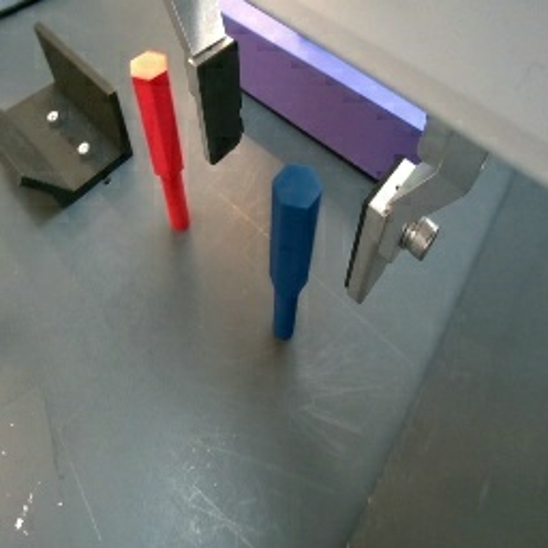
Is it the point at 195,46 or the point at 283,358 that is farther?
the point at 283,358

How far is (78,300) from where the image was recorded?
0.771 ft

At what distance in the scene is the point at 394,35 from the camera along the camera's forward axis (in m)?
0.067

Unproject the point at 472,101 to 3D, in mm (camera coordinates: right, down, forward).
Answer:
(38, -24, 61)

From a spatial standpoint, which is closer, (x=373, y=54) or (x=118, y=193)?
(x=373, y=54)

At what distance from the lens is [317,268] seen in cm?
25.2

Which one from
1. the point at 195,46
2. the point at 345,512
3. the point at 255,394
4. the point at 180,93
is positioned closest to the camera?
the point at 195,46

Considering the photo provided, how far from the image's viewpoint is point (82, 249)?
0.835ft

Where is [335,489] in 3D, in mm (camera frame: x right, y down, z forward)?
(38, 91, 187)

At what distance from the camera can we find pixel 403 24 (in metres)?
0.065

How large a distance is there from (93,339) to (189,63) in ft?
0.504

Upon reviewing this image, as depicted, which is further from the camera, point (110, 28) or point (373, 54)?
point (110, 28)

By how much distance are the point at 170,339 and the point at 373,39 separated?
0.627 feet

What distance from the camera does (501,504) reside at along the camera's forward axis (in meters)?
0.139

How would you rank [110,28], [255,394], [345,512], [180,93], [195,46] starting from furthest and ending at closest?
[110,28]
[180,93]
[255,394]
[345,512]
[195,46]

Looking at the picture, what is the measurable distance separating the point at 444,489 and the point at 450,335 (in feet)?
0.273

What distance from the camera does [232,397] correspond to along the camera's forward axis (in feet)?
0.683

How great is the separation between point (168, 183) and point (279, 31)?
15.4 cm

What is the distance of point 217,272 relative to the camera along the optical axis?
0.248 m

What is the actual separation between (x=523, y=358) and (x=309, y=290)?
0.128m

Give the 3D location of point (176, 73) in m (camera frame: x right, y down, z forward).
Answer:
(-0.099, -0.162, 0.358)

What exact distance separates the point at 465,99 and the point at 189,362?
0.627 ft

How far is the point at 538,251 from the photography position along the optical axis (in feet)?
0.712
